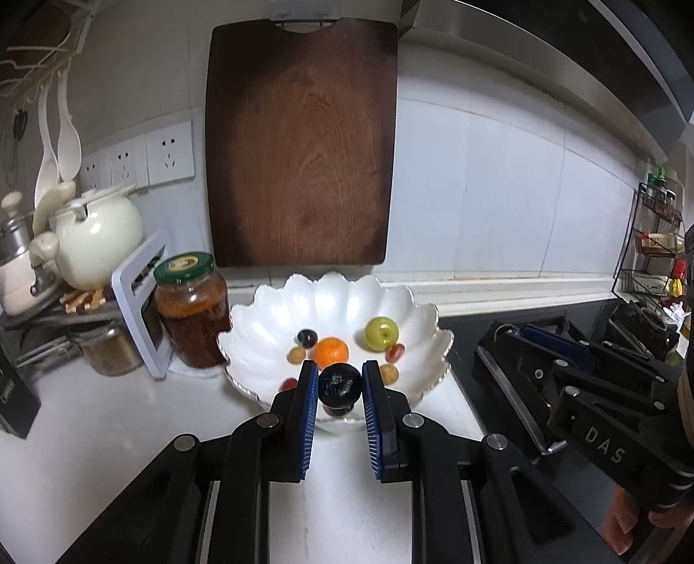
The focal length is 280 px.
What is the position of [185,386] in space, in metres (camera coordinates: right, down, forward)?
(-0.216, 0.137, 0.306)

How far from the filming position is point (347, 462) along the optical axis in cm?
23.6

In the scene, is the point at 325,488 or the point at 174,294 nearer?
the point at 325,488

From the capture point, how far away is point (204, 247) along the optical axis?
0.416 meters

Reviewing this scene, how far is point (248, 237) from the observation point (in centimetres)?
39.0

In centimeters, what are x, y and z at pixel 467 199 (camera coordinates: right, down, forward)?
(21.2, -14.6, 43.9)

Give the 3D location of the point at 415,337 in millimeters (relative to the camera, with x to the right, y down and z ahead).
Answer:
(96, 77, 377)

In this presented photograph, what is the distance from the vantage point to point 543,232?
19.26 inches

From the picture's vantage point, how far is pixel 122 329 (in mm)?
279

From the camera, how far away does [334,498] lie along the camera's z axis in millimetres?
200

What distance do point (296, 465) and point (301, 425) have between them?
1.6cm

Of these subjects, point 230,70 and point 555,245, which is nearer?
point 230,70

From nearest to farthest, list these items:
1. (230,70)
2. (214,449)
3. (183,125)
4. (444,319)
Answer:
1. (214,449)
2. (230,70)
3. (183,125)
4. (444,319)

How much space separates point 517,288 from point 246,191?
562mm

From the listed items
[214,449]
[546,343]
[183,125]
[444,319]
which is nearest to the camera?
[214,449]

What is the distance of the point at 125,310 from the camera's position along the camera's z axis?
237 mm

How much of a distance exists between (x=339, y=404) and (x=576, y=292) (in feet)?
2.554

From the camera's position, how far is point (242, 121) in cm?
31.3

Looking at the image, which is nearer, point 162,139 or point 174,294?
point 174,294

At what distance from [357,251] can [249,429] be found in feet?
1.200

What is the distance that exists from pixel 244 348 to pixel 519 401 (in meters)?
0.359

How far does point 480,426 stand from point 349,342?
218 mm

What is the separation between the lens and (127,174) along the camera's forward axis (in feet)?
1.061
